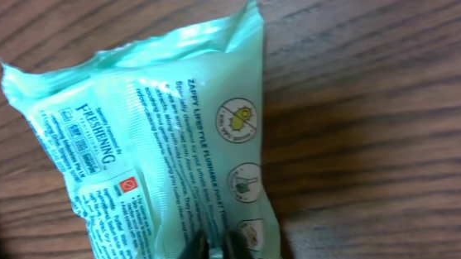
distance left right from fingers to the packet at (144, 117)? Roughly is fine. 2 cm left.
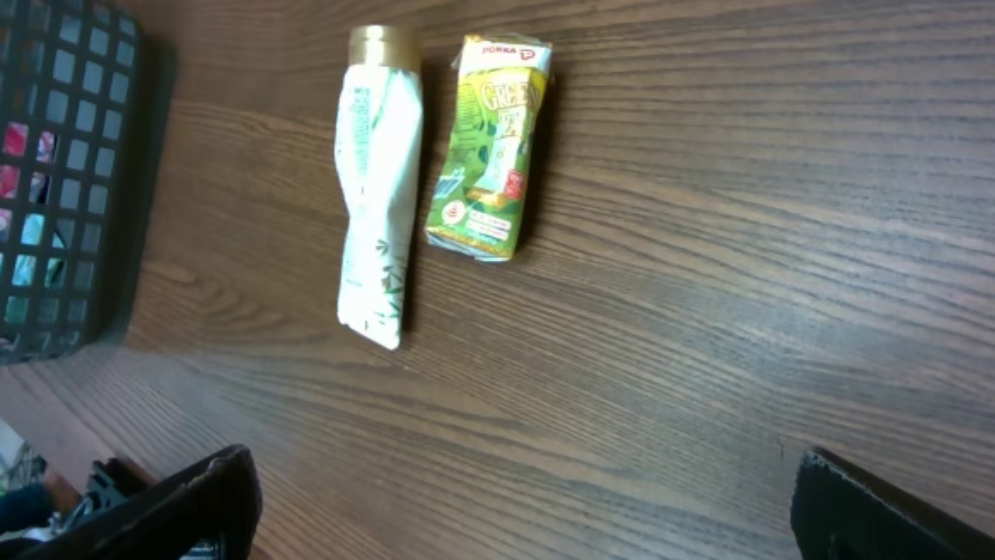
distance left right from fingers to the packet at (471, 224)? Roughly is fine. 3 cm left.
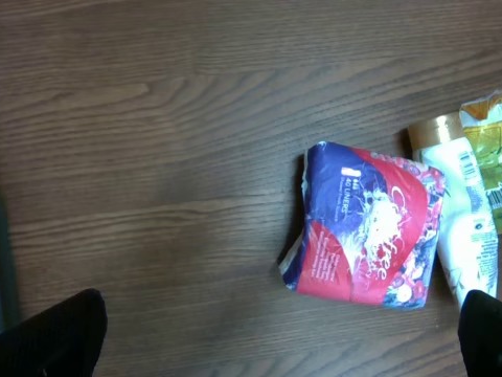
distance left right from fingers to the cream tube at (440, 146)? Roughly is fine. 15 cm right.
